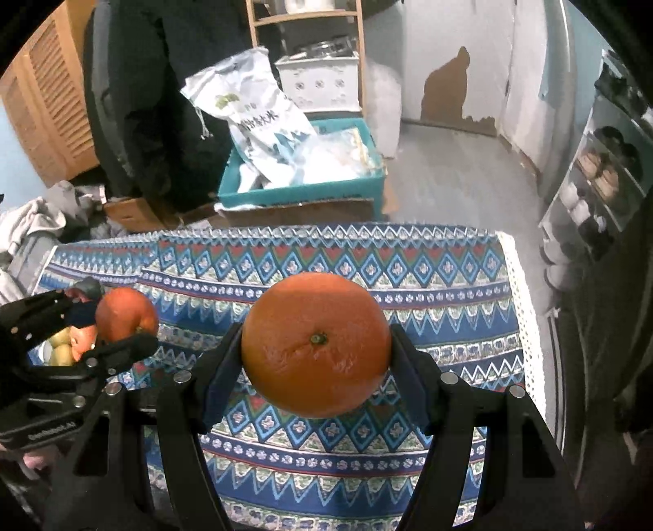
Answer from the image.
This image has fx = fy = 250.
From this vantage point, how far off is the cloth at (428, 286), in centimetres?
31.1 cm
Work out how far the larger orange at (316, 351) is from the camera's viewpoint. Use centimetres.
8.3 cm
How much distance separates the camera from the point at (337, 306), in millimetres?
92 mm
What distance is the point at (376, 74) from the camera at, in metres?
0.747 m
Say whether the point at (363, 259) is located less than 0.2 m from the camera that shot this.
no
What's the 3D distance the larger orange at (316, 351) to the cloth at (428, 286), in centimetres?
27.2 cm
